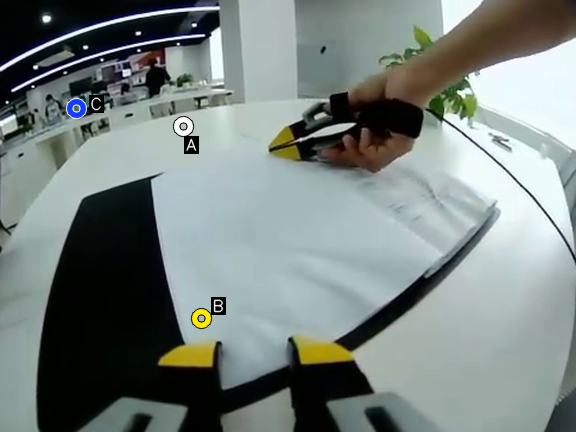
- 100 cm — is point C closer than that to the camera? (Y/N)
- N
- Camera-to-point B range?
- roughly 12.8 cm
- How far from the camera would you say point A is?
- roughly 62.1 cm
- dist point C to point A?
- roughly 529.5 cm
